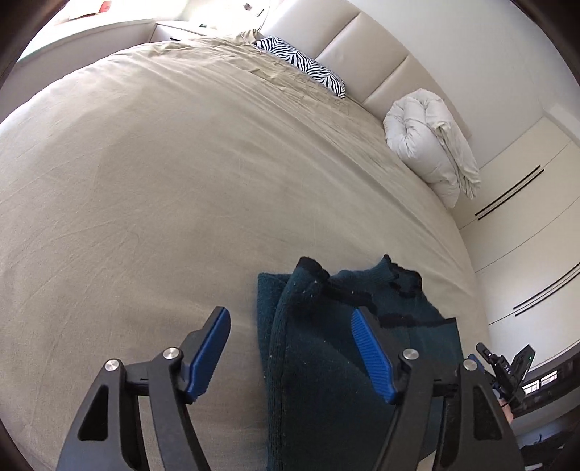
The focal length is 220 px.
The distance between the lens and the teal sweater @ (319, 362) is 6.2 in.
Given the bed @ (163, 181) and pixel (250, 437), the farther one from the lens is the bed @ (163, 181).
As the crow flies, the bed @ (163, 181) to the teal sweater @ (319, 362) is 8.1 in.
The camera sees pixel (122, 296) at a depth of 4.4 in.
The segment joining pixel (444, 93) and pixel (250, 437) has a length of 83.0 in.
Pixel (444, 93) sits 43.2 in from the camera.
